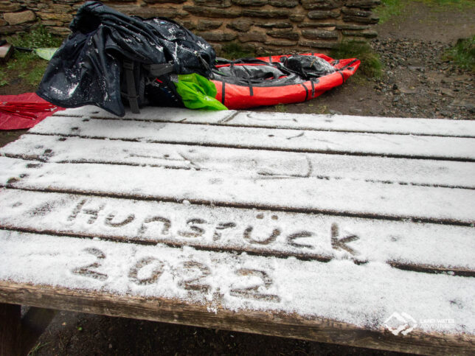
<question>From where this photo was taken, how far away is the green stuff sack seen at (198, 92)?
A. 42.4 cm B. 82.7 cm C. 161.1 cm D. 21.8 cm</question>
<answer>C. 161.1 cm</answer>
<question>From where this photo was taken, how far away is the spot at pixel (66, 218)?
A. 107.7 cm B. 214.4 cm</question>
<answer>A. 107.7 cm</answer>
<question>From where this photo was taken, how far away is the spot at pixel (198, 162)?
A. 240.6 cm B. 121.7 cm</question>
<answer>B. 121.7 cm</answer>
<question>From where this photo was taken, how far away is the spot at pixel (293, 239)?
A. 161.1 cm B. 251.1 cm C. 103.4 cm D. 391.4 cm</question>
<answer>C. 103.4 cm</answer>
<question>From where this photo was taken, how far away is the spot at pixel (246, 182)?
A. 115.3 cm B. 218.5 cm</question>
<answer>A. 115.3 cm</answer>
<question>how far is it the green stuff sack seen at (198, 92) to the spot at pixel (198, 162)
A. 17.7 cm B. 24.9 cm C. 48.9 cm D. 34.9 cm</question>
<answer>C. 48.9 cm</answer>
